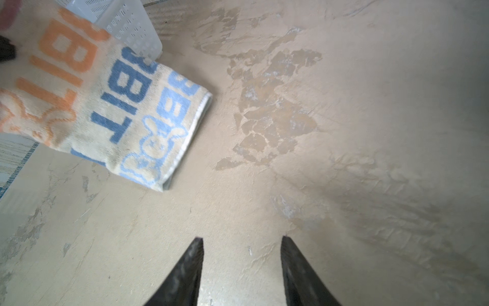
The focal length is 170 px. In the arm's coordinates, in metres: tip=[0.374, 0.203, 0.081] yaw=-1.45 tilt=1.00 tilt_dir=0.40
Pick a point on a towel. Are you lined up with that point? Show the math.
Towel: at (114, 111)
Where the gripper would land if it went straight down: (270, 247)
Gap right in the picture ≈ -0.162 m
Gap up in the picture ≈ 0.139 m
Picture right, in the arm's axes = (cos(yaw), sin(yaw)) = (cos(-1.45), sin(-1.45)) = (0.121, -0.993)
Picture up, in the arm's axes = (-sin(yaw), cos(yaw)) = (0.993, 0.121)
Move = gap right × picture right + gap up × picture up = -0.162 × (0.121, -0.993) + 0.139 × (0.993, 0.121) = (0.118, 0.178) m
Target = tip + move = (0.374, 0.203) + (0.118, 0.178) = (0.492, 0.381) m
Length of the move = √(0.118² + 0.178²) = 0.214 m
Lined up (within 0.02 m)? 0.214 ≥ 0.02, so no
